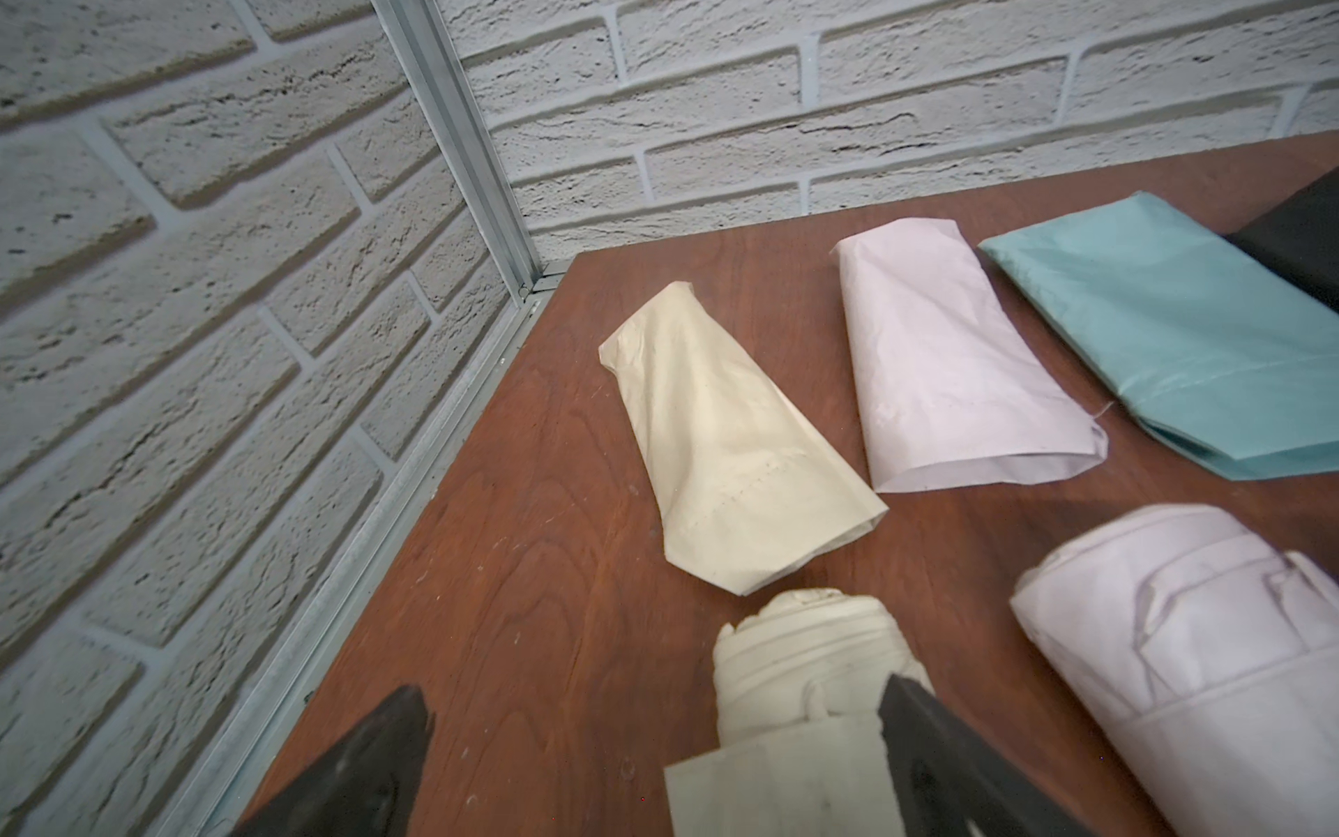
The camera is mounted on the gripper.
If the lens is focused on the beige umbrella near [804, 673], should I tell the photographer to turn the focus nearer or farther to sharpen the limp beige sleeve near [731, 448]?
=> Farther.
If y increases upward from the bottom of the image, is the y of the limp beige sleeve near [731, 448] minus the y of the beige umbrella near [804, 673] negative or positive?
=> Positive.
